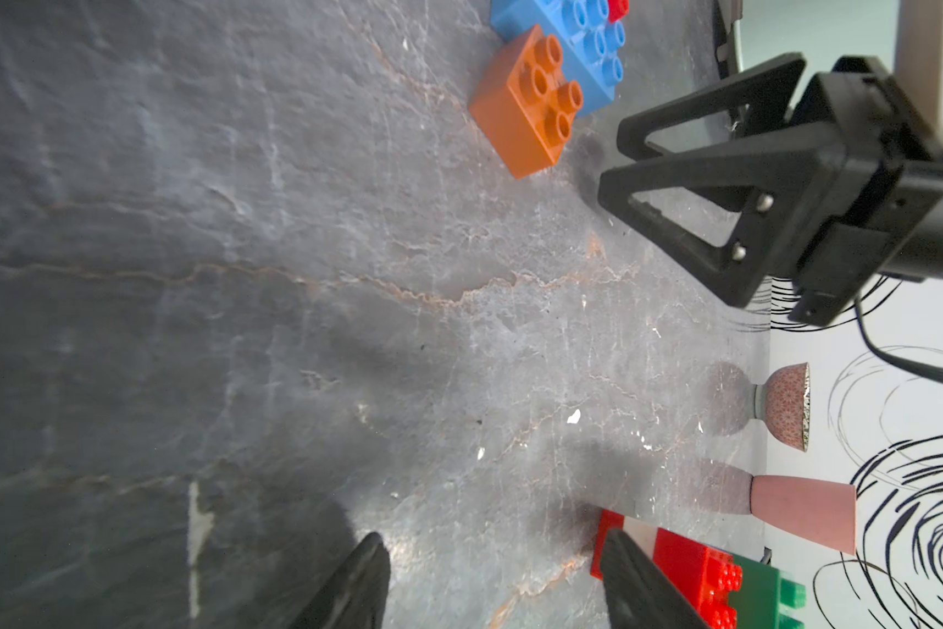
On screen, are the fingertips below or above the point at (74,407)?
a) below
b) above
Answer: a
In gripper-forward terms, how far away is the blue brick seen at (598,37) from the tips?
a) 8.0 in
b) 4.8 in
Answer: b
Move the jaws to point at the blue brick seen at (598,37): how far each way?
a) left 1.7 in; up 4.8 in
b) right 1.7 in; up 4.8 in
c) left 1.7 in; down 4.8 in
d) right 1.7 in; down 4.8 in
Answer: b
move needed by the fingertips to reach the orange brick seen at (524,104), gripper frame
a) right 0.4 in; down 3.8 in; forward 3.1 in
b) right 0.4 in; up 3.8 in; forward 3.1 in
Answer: b
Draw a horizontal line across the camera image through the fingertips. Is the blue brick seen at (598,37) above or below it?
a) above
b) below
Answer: a
